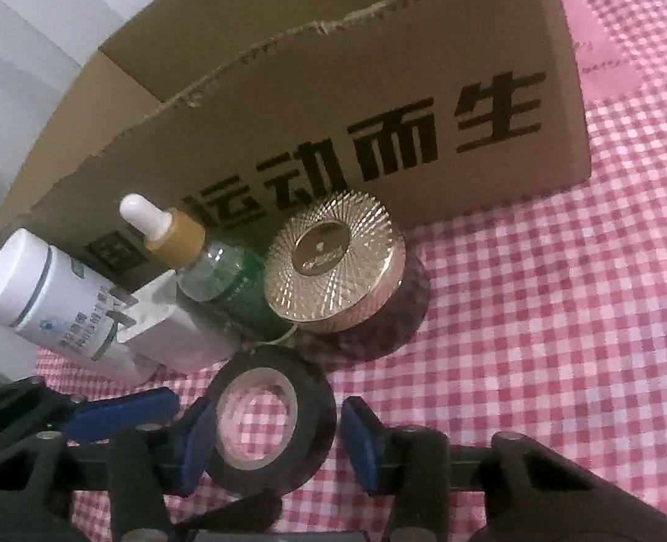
- Determine the distance from pixel (37, 183) to the checked cloth seen at (591, 340).
- around 320 mm
- Determine the distance from pixel (656, 405) to pixel (63, 228).
- around 266 mm
- Determine the distance from pixel (234, 223) to pixel (10, 132).
- around 1239 mm
- Determine the distance from pixel (310, 291) to pixel (617, 27).
- around 228 mm
- What depth does the camera see the checked cloth seen at (591, 340) at?
- around 142 mm
- I need to know: is pixel (234, 223) over 130 mm from the camera? True or false?
- true
